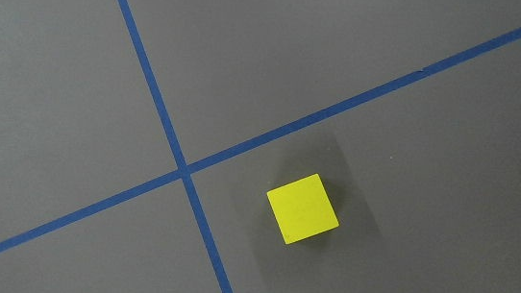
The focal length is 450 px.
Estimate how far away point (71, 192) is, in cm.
49.4
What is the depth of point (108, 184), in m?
0.49
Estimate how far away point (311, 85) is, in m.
0.48
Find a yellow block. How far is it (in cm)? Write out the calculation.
Location: (302, 207)
Opposite edges: (292, 183), (312, 235)
Span in pixels = sqrt((312 - 292)^2 + (235 - 183)^2) = 56 px
Actual span ≈ 4.8 cm
Depth = focal length * actual span / span in pixels = 450 * 4.8 / 56 = 38.6 cm
